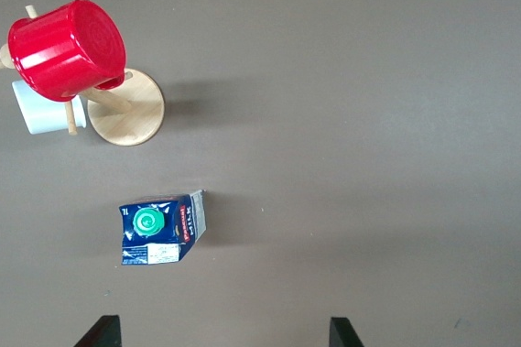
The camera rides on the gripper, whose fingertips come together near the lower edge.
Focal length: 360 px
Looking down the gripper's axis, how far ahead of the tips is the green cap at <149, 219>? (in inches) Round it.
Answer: 10 in
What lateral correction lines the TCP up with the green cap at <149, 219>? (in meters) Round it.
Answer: left 0.10 m
